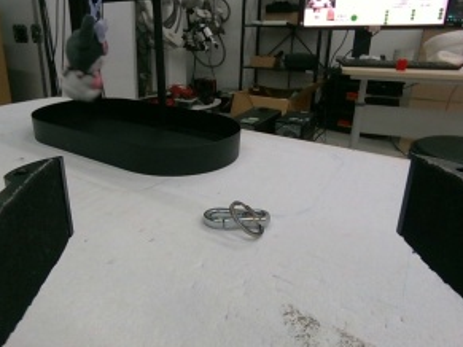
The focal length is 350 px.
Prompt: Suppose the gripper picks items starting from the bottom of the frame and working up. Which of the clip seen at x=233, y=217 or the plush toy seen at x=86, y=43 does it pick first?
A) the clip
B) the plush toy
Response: A)

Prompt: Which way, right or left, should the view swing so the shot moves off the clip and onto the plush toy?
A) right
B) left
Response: B)

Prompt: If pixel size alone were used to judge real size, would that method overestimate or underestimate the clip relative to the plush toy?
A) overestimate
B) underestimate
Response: A)

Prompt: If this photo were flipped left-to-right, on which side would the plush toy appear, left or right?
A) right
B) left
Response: A)

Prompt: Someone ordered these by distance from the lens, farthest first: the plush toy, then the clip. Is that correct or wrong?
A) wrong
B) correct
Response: B)

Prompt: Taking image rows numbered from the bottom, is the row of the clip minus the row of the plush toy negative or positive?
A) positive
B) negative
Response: B)

